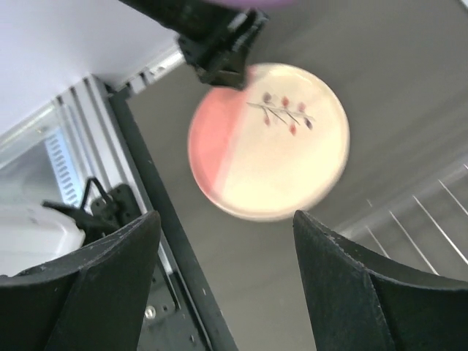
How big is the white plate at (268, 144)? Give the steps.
True size ≈ 20.9 cm
Edges: (197, 184), (340, 103)
Size in the image = √((340 - 197)² + (184 - 103)²) = 164 px
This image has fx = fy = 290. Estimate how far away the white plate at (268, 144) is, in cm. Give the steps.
Depth = focal length · true size / size in the image = 290 · 20.9 / 164 = 37.0 cm
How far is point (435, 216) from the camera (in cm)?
31.6
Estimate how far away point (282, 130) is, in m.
0.374
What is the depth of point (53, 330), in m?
0.061
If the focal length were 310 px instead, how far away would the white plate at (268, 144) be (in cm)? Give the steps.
Depth = focal length · true size / size in the image = 310 · 20.9 / 164 = 39.5 cm
